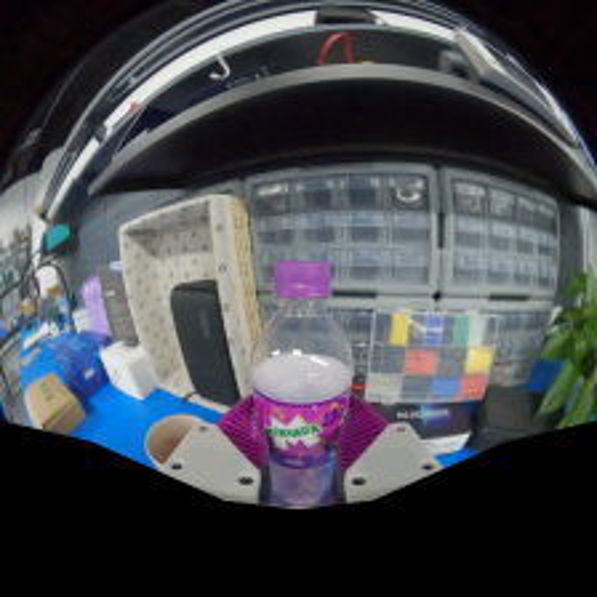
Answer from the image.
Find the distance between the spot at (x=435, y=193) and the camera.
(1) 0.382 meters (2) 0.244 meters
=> (2) 0.244 meters
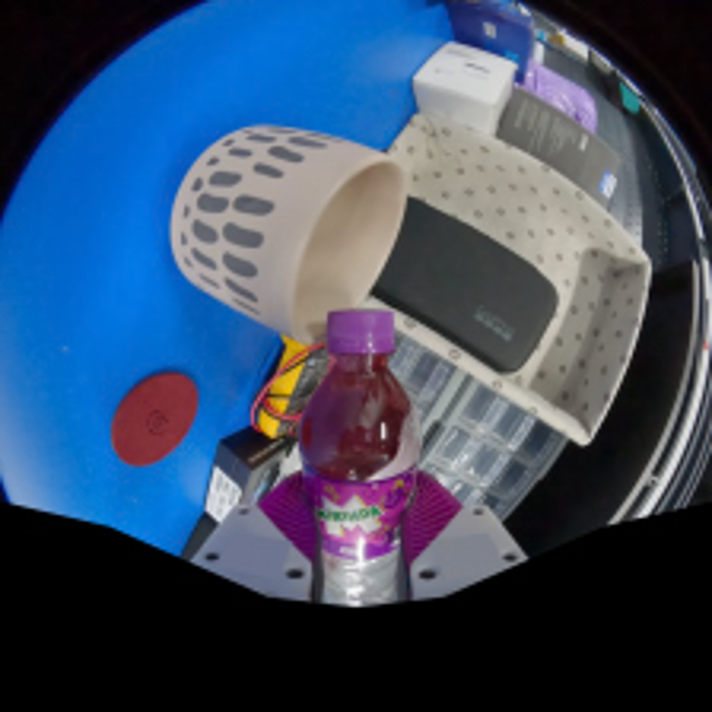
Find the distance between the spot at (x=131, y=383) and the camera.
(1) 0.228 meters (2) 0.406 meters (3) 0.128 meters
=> (3) 0.128 meters
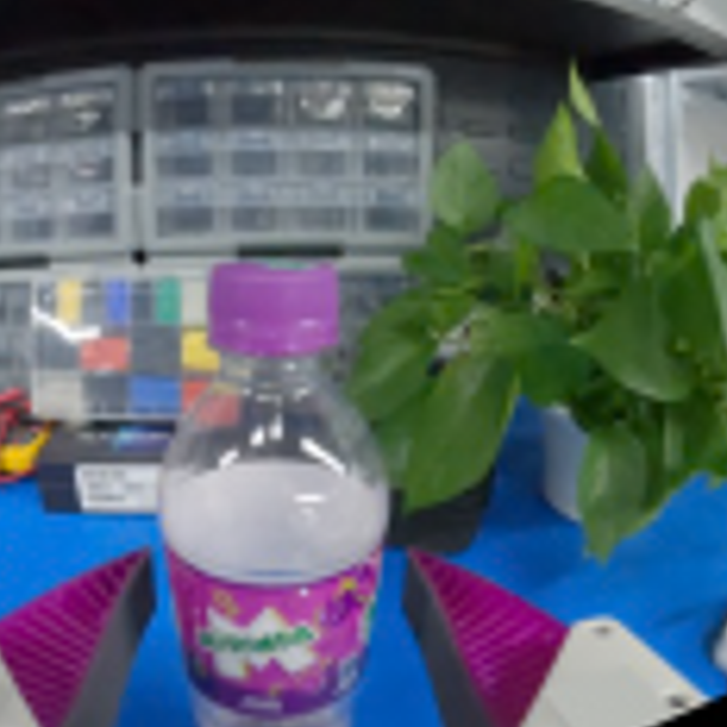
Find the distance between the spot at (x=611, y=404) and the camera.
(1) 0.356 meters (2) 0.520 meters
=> (1) 0.356 meters
